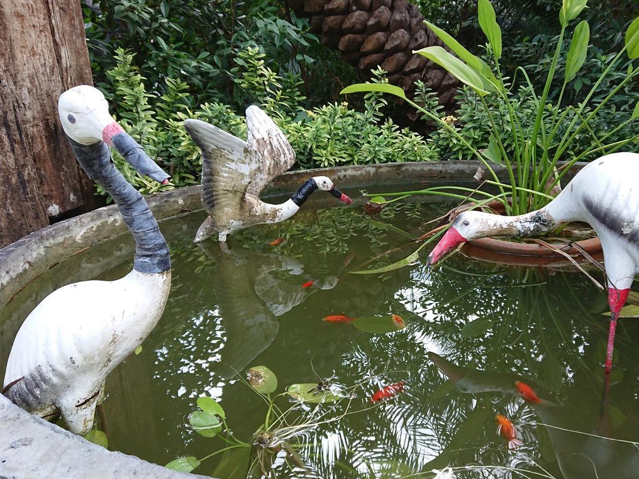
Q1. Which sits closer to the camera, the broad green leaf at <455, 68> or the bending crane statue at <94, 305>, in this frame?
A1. the bending crane statue

